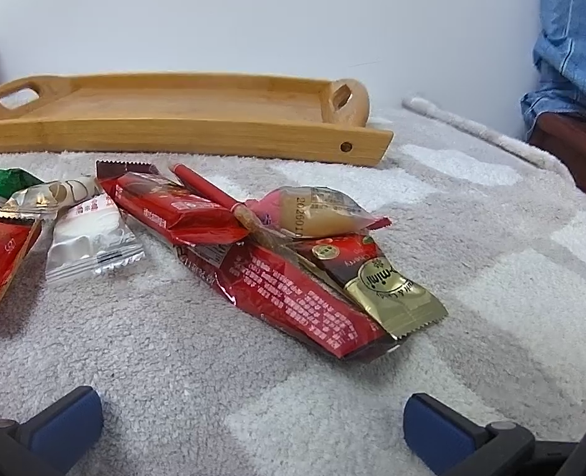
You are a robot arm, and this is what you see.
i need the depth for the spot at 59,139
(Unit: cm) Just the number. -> 31.9
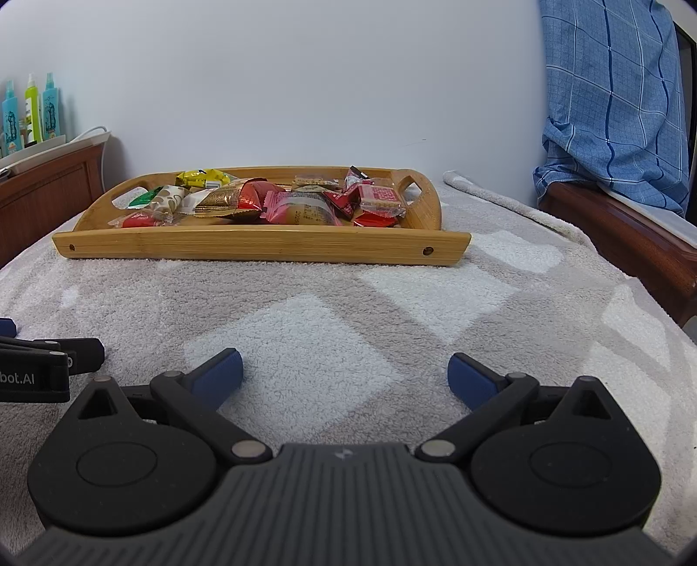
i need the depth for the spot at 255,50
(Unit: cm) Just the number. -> 50.4
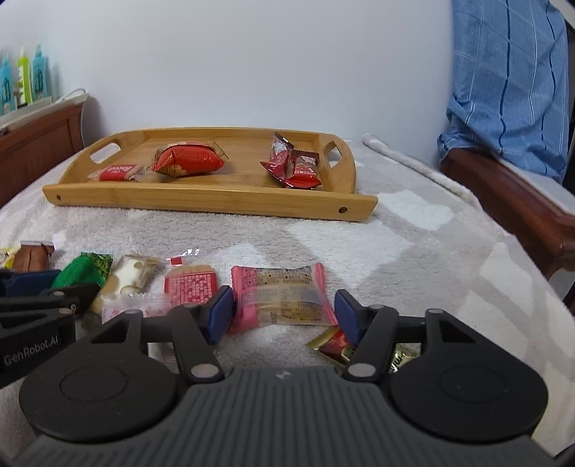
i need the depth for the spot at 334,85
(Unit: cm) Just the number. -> 55.6
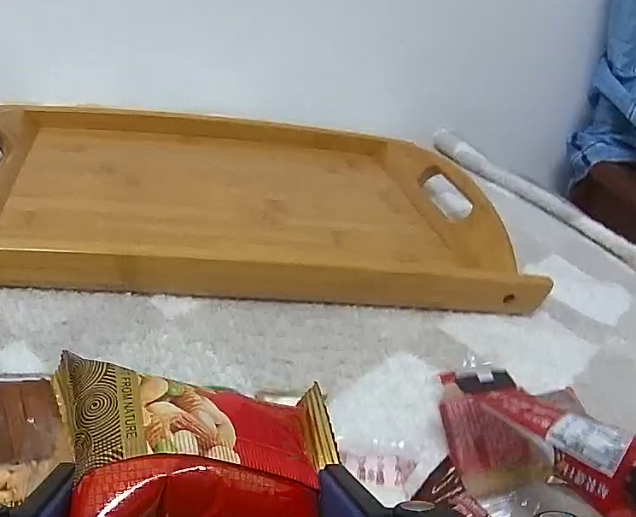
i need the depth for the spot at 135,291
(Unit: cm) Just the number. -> 33.1
